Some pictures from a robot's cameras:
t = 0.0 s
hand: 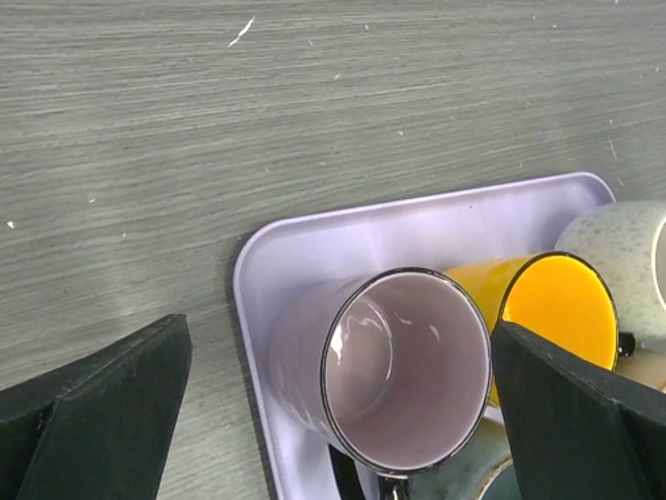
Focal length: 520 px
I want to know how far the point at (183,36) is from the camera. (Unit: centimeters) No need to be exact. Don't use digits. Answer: Twenty-nine centimetres
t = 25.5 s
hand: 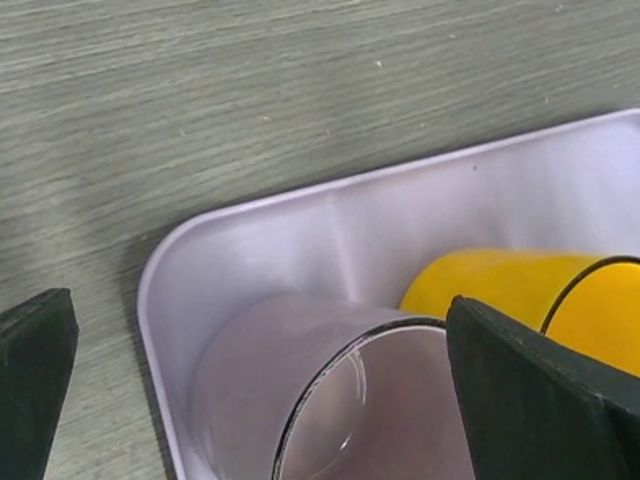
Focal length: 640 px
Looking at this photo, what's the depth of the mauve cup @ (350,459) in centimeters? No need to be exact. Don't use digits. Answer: Twenty-six centimetres
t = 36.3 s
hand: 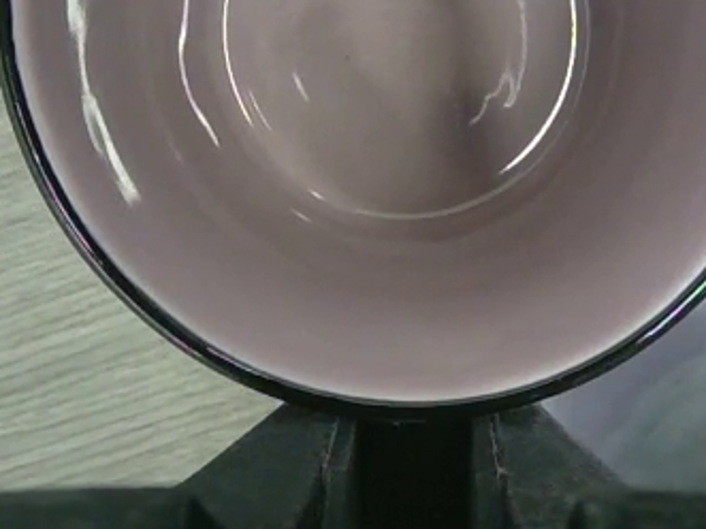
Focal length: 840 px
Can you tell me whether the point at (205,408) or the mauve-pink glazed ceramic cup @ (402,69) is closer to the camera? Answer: The mauve-pink glazed ceramic cup @ (402,69)
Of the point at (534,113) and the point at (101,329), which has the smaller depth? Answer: The point at (534,113)
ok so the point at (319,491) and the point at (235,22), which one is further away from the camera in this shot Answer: The point at (235,22)
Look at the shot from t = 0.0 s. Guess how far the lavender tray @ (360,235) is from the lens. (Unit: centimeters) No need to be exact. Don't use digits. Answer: Thirty-one centimetres
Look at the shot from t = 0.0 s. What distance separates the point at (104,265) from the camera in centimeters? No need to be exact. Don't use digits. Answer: Twenty-six centimetres
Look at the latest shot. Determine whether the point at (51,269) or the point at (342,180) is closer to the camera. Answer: The point at (342,180)
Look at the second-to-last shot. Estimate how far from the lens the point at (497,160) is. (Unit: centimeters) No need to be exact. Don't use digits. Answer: Thirty-two centimetres
